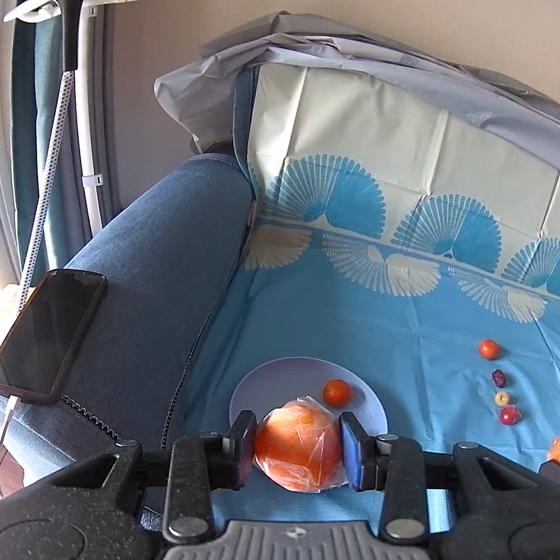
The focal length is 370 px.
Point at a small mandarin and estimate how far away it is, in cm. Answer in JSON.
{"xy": [337, 392], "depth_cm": 46.6}
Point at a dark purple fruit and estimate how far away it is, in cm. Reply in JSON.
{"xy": [499, 379], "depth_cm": 54.6}
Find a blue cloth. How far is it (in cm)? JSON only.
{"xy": [409, 347], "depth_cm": 59.4}
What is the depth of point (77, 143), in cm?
68.6
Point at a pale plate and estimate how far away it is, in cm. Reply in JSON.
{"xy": [290, 379], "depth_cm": 48.9}
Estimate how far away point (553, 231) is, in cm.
71.2
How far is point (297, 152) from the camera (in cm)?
67.8
